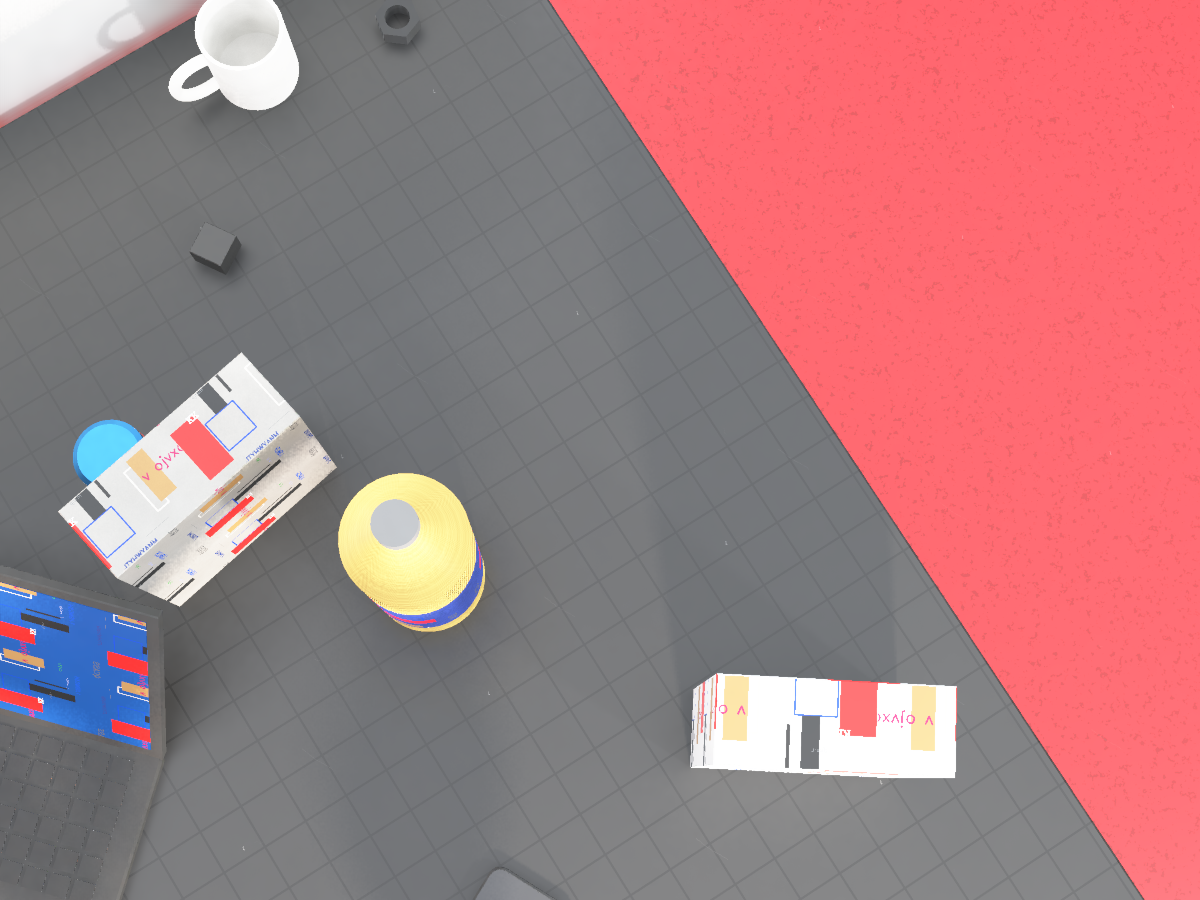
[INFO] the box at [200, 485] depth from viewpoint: 1.28 m
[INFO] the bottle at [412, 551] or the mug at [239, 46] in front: The bottle
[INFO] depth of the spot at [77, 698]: 1.41 m
